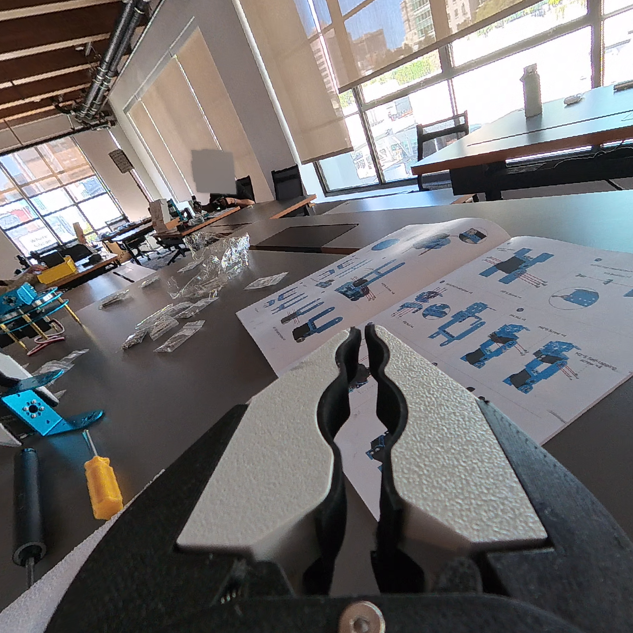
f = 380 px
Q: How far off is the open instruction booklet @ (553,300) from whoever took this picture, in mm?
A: That's 269 mm.
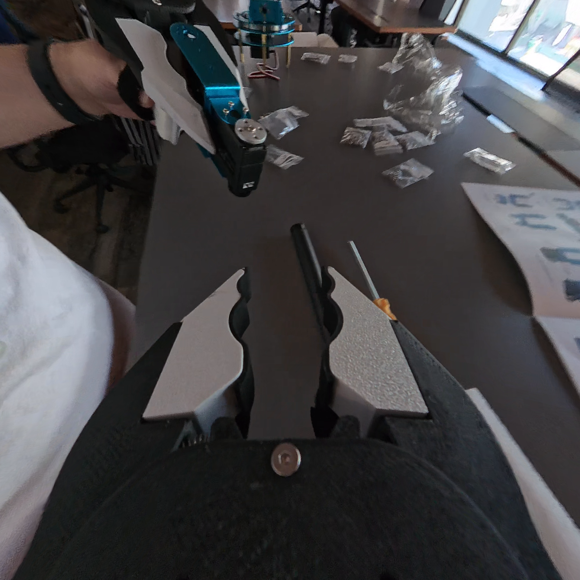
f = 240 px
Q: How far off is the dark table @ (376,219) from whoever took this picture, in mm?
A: That's 287 mm.
